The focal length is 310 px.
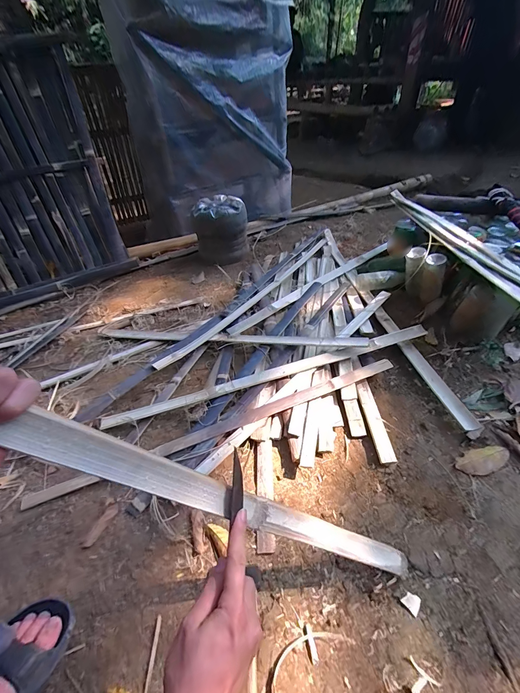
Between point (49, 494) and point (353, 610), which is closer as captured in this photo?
point (353, 610)

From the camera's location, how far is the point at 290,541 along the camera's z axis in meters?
0.565

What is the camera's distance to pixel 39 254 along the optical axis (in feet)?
4.408

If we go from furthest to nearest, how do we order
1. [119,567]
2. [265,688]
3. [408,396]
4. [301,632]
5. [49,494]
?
[408,396] → [49,494] → [119,567] → [301,632] → [265,688]

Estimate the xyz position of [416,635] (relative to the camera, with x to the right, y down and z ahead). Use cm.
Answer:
(23.5, 43.3, 45.9)

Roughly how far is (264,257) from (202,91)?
793mm

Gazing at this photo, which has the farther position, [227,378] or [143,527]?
[227,378]

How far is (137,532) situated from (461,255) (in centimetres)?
104.1

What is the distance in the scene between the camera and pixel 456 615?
47.4cm

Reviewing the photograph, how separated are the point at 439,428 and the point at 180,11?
179.7cm

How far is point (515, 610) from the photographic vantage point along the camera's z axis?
1.569ft

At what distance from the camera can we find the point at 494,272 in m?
0.792

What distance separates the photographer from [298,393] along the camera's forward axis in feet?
2.494

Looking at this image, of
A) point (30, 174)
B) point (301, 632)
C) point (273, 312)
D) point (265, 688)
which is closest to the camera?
point (265, 688)

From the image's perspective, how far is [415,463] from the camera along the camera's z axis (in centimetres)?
65.8

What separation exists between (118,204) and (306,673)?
9.001 ft

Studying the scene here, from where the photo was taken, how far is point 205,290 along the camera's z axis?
4.267 ft

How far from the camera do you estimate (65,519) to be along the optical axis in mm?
611

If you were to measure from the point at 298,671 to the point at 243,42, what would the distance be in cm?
248.3

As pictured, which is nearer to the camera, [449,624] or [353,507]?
[449,624]

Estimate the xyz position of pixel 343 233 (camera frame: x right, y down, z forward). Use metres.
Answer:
(0.452, -0.614, 1.654)

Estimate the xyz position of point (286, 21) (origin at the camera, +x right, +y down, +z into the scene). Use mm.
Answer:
(128, -1583, 1491)

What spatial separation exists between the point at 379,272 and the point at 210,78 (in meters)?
1.288
